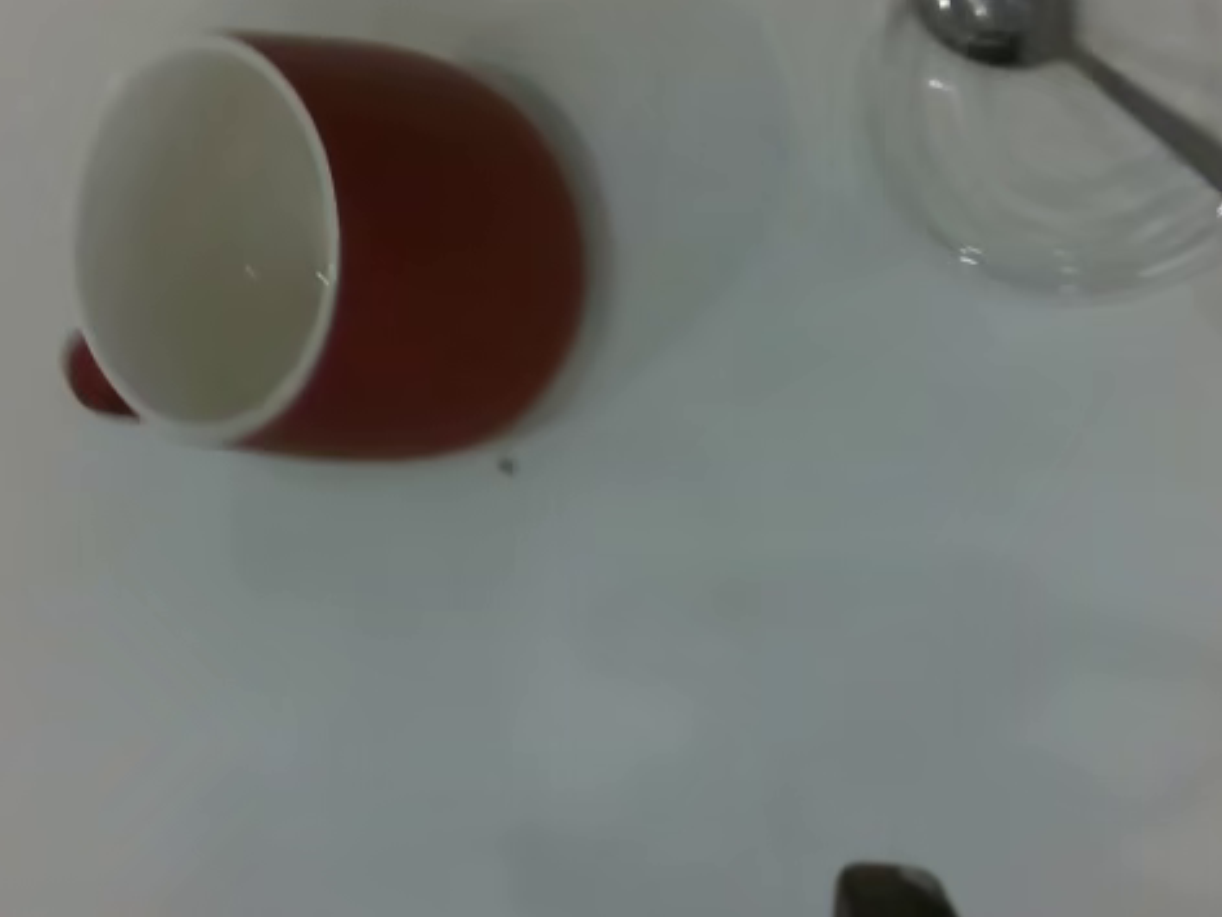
Looking at the picture, what's the actual width of the red cup, in centimeters? Answer: 11.2 centimeters
Give me the depth of the red cup. Measure in centimeters. Answer: 30.4 centimeters
